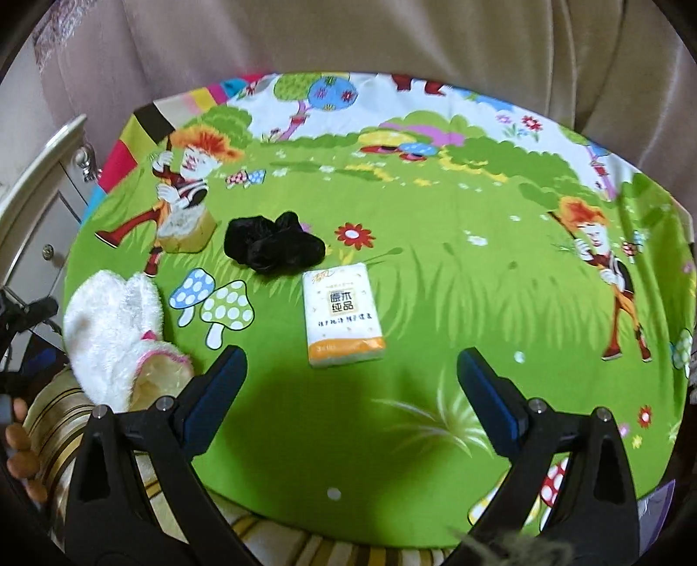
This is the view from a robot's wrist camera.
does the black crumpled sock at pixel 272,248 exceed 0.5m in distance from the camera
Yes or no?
no
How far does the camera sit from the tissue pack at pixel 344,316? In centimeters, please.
18.2cm
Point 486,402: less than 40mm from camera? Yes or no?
no
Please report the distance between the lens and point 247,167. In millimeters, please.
351mm
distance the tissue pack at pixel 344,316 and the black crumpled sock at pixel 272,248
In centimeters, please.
7.7cm
